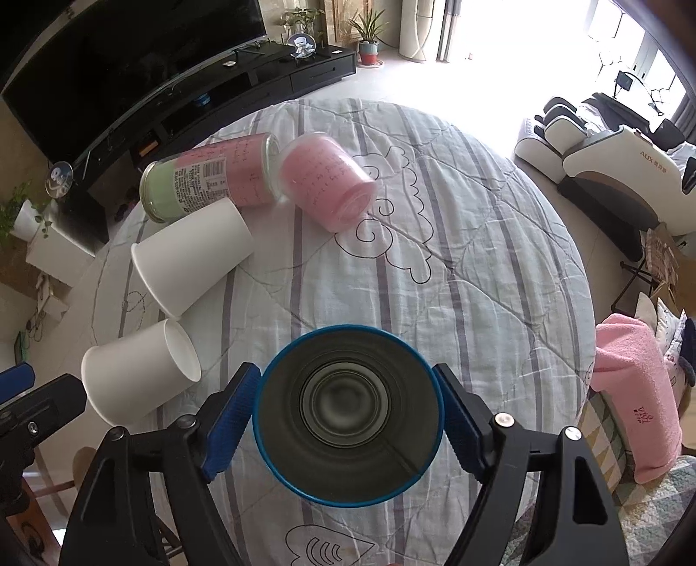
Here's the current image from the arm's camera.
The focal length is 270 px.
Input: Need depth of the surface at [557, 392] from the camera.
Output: 169 mm
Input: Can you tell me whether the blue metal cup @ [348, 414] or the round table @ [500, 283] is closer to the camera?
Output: the blue metal cup
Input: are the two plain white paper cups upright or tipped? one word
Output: Tipped
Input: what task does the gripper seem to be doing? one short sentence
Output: It seems to be picking up or placing a blue-rimmed cup on a cloth-covered table.
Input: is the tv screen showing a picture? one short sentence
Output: No, the screen is dark.
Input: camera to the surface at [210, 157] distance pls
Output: 185 mm
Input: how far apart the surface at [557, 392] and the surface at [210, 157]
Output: 361 mm
